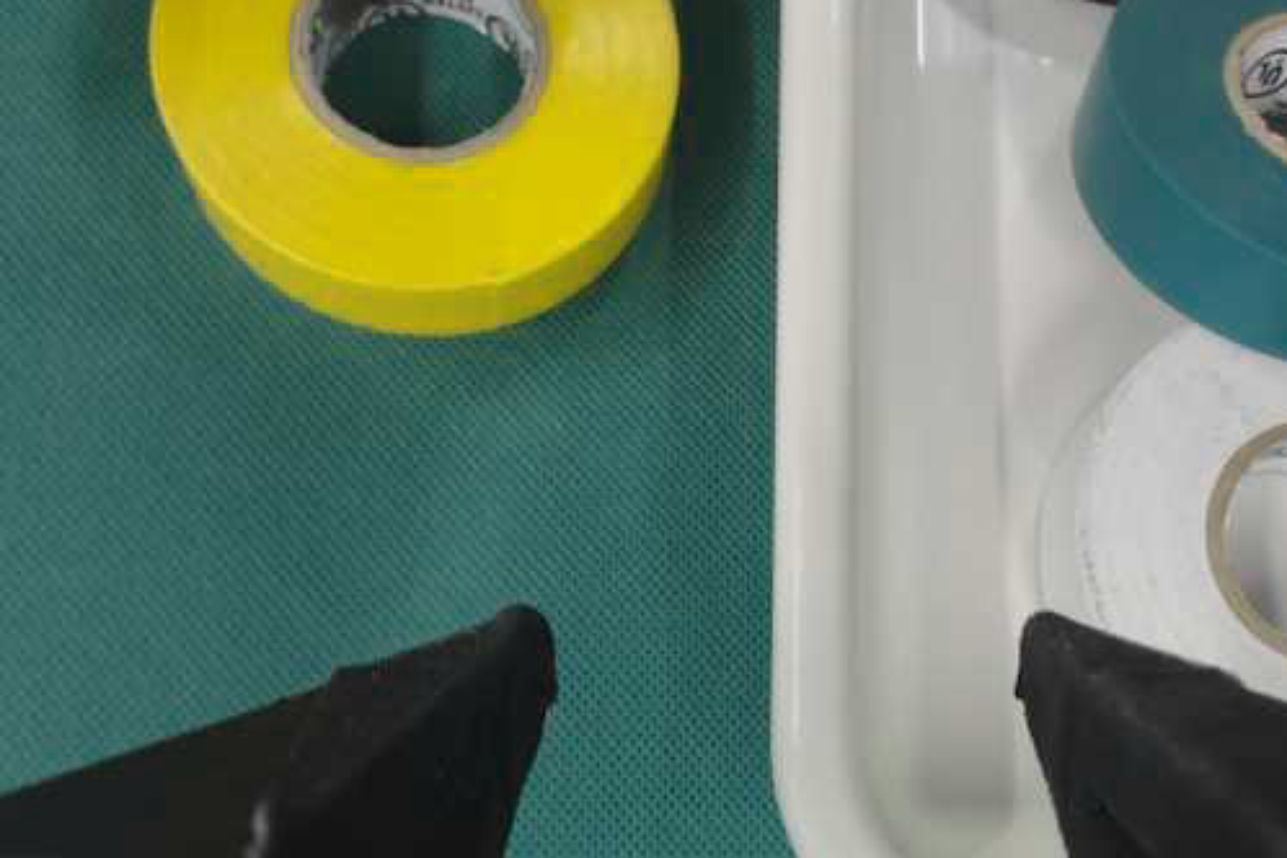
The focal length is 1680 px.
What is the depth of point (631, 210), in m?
0.247
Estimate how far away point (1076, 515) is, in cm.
23.8
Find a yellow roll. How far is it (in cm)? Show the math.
Pixel: (469, 236)
Edges: (174, 143), (665, 143)
Apparent size = 665 − 174 = 491 px
Actual size ≈ 6.8 cm
Distance = focal length × actual size ÷ apparent size = 1680 × 6.8 ÷ 491 = 23.3 cm
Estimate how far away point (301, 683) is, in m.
0.237
